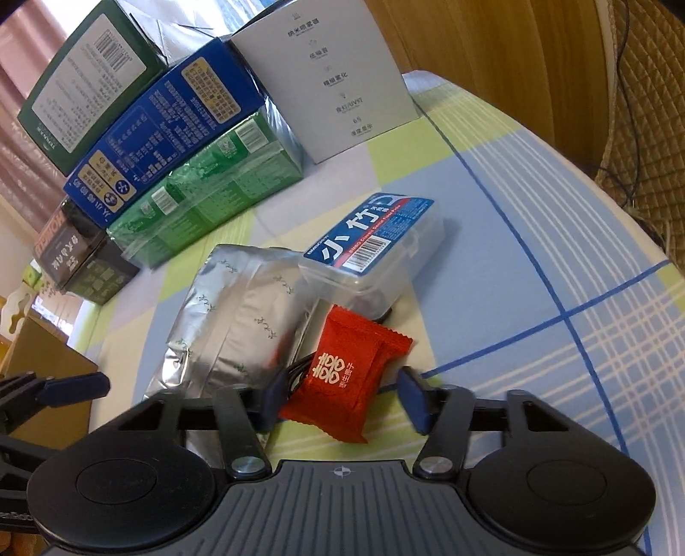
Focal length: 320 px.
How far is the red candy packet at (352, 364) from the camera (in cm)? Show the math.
Real size ≈ 6.2 cm
Edges: (322, 430), (373, 321)
Size in pixels = sqrt((373 - 322)^2 + (430 - 321)^2) = 120 px
Depth = focal length * real size / size in pixels = 320 * 6.2 / 120 = 16.5 cm
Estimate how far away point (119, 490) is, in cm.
4.1
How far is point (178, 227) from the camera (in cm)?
35.1
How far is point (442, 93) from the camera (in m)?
0.323
